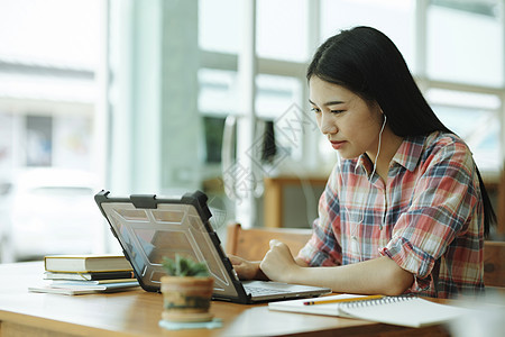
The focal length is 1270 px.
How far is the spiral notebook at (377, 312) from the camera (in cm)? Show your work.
Edges: (285, 300), (449, 320)
Physical size parallel to the image plane ≈ 31.1 cm
Size in pixels = √((449 − 285)² + (320 − 300)²) = 165 px
Distance from the camera = focal length × physical size / size in pixels = 1270 × 31.1 / 165 = 239.4 cm
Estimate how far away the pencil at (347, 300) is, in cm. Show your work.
Edges: (303, 304), (382, 296)
Physical size parallel to the image plane ≈ 15.5 cm
Size in pixels = √((382 − 303)² + (304 − 296)²) = 79 px
Distance from the camera = focal length × physical size / size in pixels = 1270 × 15.5 / 79 = 249.2 cm
